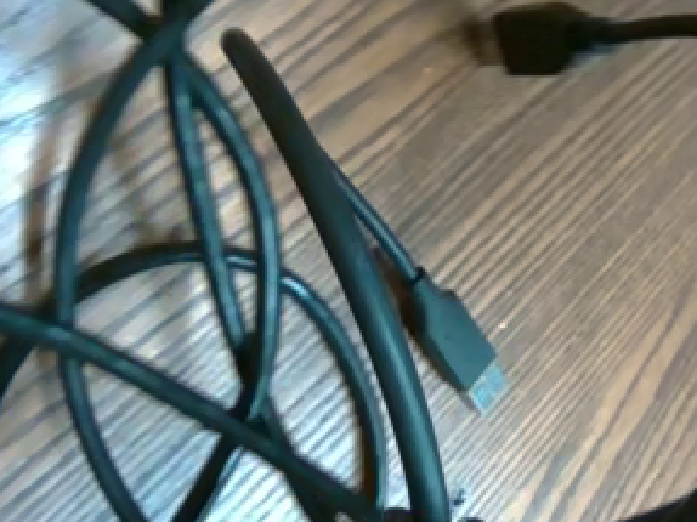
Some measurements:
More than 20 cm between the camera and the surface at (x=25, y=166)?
No
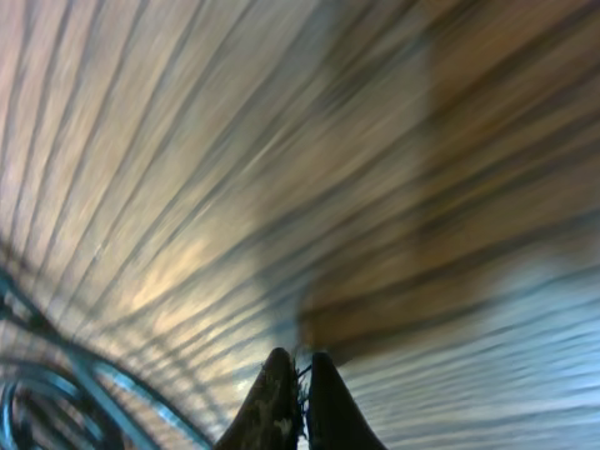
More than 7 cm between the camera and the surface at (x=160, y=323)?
Yes
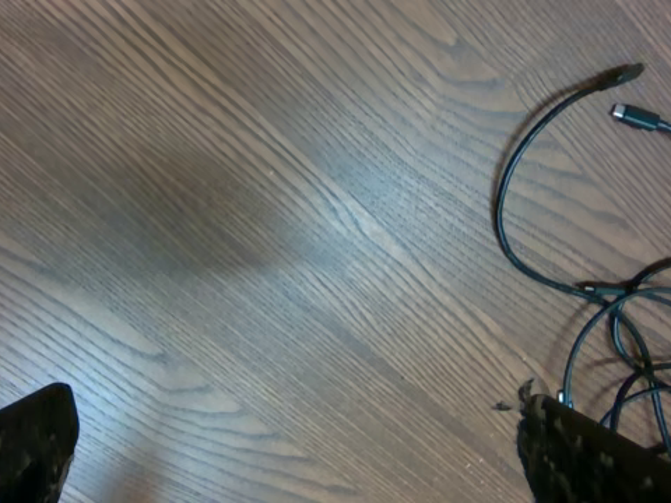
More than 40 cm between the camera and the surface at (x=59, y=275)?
No
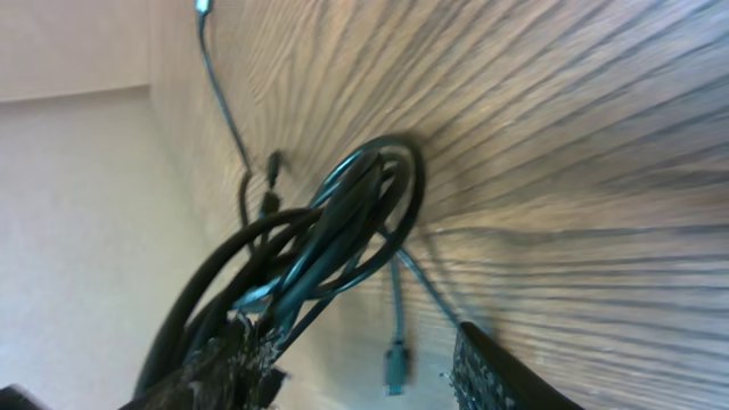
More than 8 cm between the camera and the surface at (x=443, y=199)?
Yes
